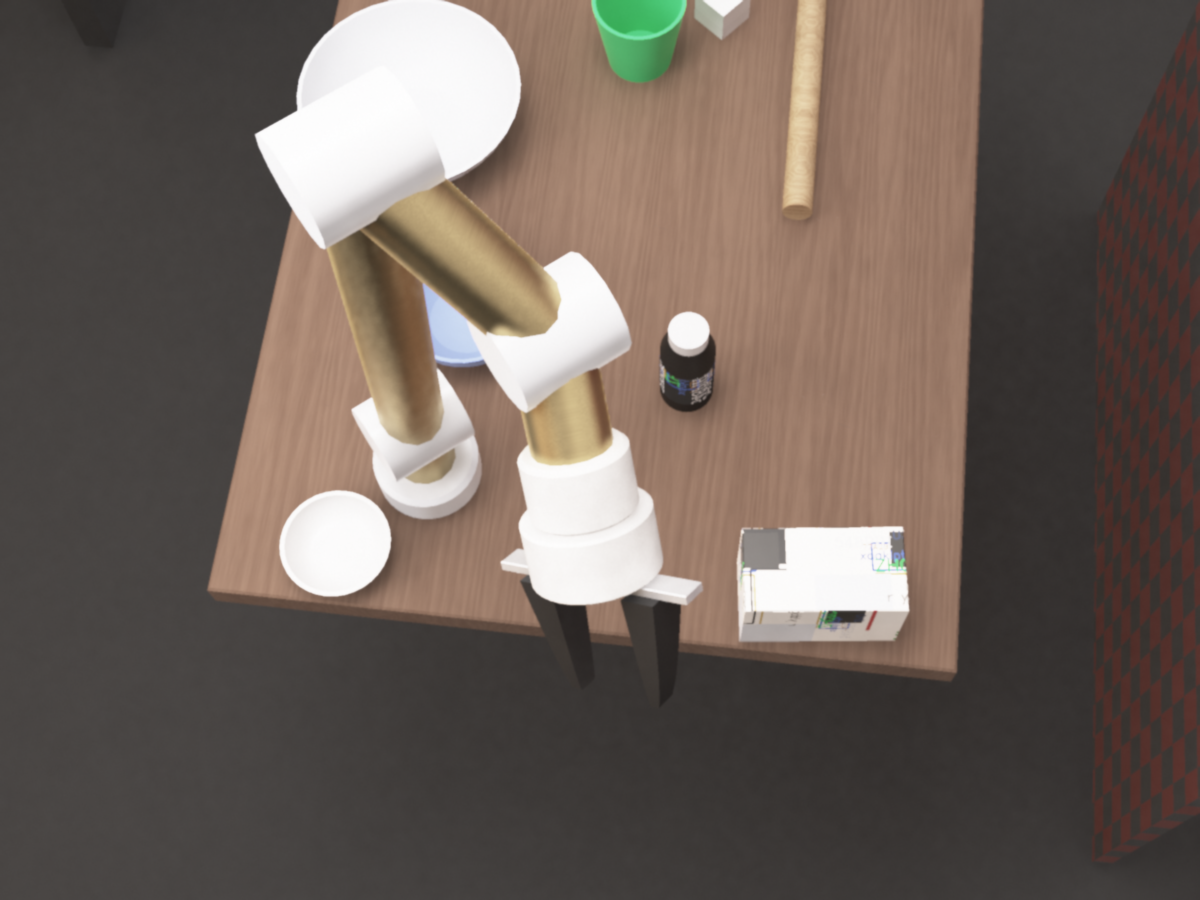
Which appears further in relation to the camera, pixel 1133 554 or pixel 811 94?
pixel 1133 554

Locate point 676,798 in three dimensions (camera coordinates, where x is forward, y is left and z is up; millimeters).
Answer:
(1847, -87, -395)

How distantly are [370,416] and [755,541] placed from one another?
29.0 cm

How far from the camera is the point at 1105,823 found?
176.5 centimetres

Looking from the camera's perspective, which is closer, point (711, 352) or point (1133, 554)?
point (711, 352)

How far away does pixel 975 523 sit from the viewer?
77.21 inches

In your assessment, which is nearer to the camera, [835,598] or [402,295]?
[402,295]

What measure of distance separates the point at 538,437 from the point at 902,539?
37.8 centimetres

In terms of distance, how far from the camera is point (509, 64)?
53.95 inches

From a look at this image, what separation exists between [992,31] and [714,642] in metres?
1.32

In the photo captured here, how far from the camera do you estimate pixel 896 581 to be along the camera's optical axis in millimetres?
1157

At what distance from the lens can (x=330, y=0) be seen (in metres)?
2.29

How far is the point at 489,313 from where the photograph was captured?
2.750 ft

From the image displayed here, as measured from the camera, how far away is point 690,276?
1.34 metres

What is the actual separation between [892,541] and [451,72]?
1.888 ft

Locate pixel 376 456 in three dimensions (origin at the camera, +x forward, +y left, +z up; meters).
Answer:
(1.255, 0.172, -0.005)

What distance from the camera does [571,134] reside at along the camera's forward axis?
140.1 centimetres
